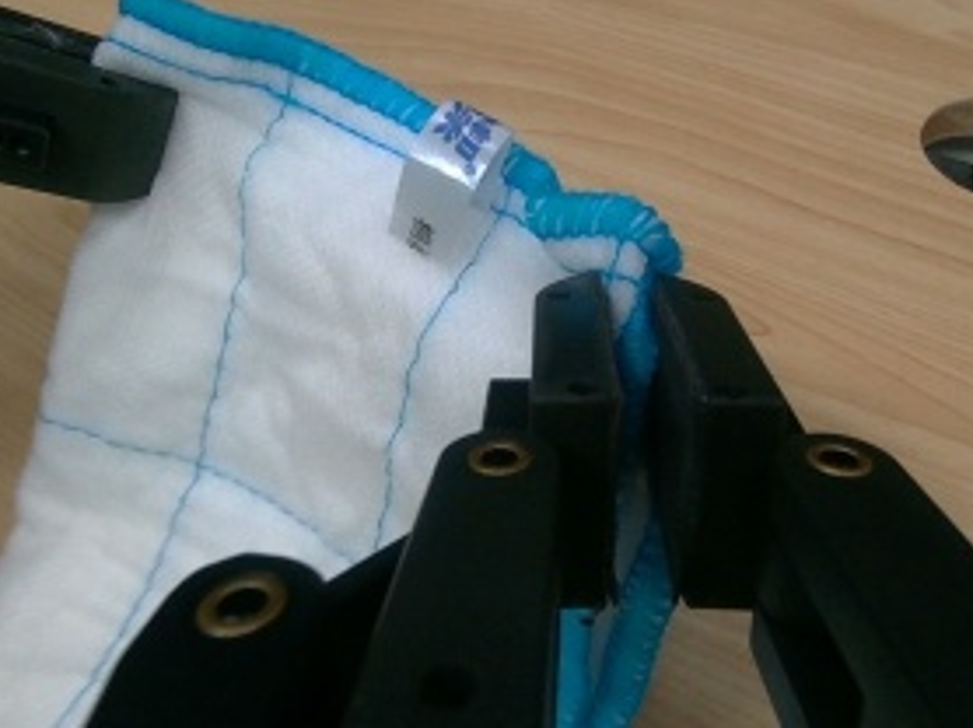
Question: To drag the cloth at (278,351) toward the centre of the photo, which way should it be pulled, left or right?
Answer: Right.

Question: What sign is the cloth at (278,351)'s horizontal offset from centre if leftward counts as positive, positive or negative?
Answer: Positive.

